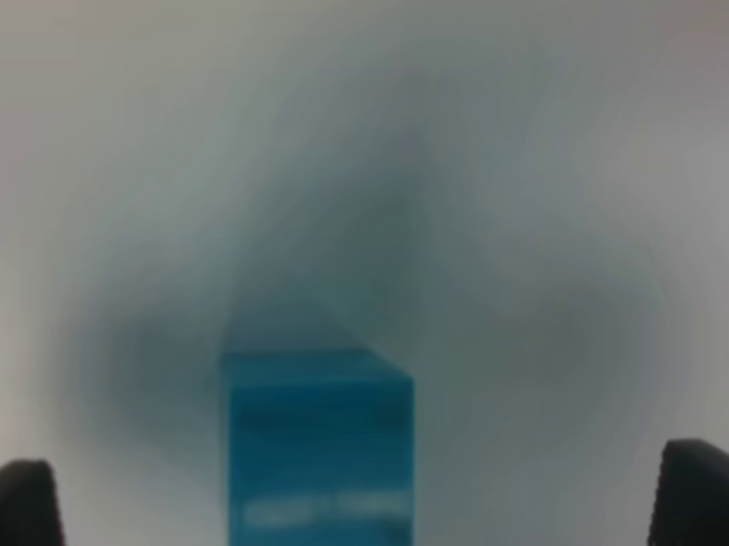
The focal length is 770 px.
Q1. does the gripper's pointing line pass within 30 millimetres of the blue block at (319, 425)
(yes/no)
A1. yes

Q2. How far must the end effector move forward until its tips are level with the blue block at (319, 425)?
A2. About 1.5 inches, forward only.

